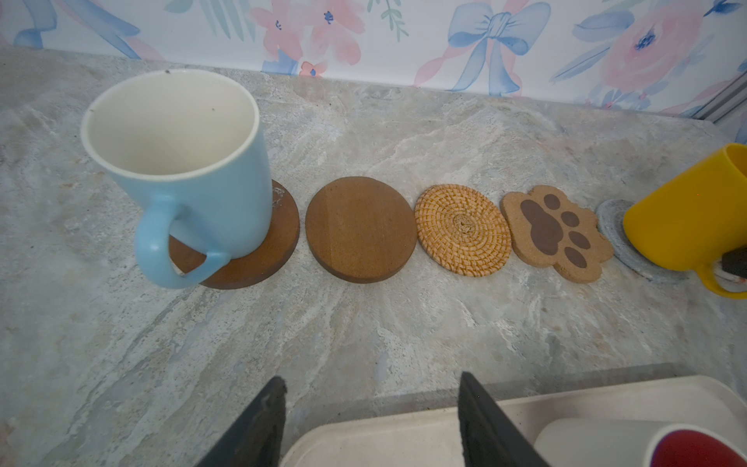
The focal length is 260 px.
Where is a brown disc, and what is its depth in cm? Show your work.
Pixel: (362, 230)
Edges: (309, 204), (411, 255)
Apparent size = √((411 − 309)² + (255 − 204)²) = 114 px
Physical size ≈ 10.7 cm
Depth = focal length × physical size / apparent size = 260 × 10.7 / 114 = 24.4 cm
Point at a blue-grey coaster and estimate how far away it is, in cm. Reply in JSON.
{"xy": [611, 211], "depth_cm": 32.1}
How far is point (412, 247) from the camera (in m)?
0.247
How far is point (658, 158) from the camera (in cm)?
40.6
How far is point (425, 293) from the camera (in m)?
0.240
